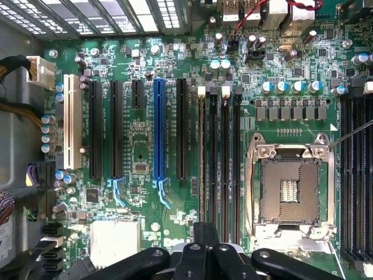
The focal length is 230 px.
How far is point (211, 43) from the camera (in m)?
0.210
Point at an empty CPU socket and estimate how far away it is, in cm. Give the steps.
Location: (290, 189)
Edge pixels: (289, 222), (290, 159)
Span in pixels = √((290 - 289)² + (222 - 159)²) = 63 px
True span ≈ 5.6 cm
Depth = focal length · true span / span in pixels = 230 · 5.6 / 63 = 20.4 cm
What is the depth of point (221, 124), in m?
0.207
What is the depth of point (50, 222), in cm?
22.1
